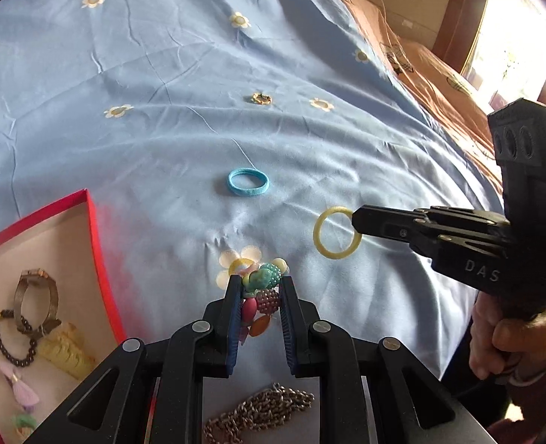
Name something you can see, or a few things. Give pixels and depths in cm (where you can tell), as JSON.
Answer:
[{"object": "blue hair band", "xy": [248, 182]}, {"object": "small gold ring", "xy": [261, 98]}, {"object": "dark bead bracelet", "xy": [8, 341]}, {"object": "watch", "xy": [36, 296]}, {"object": "red jewelry box", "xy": [70, 246], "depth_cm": 15.2}, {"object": "colourful beaded bracelet", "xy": [264, 277]}]

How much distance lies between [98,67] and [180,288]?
405 mm

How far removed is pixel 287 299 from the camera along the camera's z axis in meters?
0.097

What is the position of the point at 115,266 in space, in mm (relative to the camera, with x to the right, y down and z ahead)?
(-130, 37, 156)

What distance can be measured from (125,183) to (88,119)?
178 mm

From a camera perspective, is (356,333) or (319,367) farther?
(356,333)

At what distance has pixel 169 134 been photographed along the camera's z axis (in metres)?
0.241

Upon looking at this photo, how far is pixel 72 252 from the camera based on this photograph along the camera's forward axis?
150mm

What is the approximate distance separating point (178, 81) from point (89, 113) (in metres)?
0.160

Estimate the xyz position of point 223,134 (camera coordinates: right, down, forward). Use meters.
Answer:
(-0.056, -0.102, 0.252)

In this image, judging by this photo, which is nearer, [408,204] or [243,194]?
[243,194]

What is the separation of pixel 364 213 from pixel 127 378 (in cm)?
15.8

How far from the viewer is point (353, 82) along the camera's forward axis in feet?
1.566

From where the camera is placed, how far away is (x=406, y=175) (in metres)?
0.286

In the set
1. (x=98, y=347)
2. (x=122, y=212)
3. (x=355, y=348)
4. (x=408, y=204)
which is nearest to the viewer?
(x=355, y=348)

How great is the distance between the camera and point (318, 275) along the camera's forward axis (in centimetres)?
18.1

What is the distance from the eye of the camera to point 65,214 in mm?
163

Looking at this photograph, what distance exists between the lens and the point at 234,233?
0.195m
